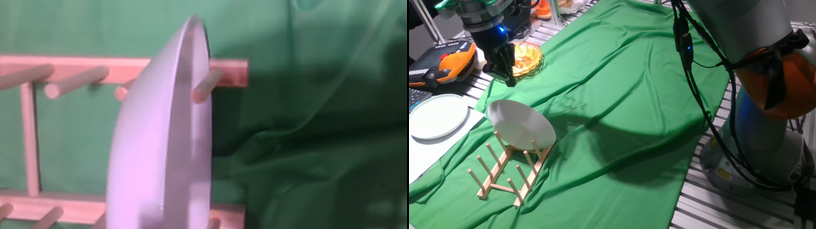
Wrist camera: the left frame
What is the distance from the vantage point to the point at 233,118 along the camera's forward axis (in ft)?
1.37

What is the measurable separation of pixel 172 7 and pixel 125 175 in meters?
0.20

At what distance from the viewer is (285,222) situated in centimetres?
43.0

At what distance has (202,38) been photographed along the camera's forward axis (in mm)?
352

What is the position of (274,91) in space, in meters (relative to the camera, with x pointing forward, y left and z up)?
(0.407, -0.052, 0.017)

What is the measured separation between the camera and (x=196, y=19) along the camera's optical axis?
0.32 meters

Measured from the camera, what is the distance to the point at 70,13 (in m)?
0.42

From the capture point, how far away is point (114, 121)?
43.5 cm

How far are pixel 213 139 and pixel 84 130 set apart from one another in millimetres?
104

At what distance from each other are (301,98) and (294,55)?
0.03 m

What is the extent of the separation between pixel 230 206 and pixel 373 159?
0.368ft

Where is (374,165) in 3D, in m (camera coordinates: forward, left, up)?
(0.410, -0.125, -0.038)

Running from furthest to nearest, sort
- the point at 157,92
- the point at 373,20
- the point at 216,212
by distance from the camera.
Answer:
the point at 216,212, the point at 373,20, the point at 157,92

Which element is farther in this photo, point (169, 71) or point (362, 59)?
point (362, 59)

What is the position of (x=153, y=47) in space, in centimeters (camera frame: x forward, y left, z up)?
(41.5, 3.7, 5.0)

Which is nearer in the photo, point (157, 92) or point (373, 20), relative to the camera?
point (157, 92)

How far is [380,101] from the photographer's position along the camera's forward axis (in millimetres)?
398

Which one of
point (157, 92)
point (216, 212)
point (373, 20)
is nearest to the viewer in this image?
point (157, 92)

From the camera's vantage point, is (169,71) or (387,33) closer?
(169,71)

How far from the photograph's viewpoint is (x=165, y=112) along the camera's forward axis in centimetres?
23.5

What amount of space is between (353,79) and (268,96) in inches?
2.38

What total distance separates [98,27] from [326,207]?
0.719 ft

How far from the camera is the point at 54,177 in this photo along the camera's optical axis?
1.483ft
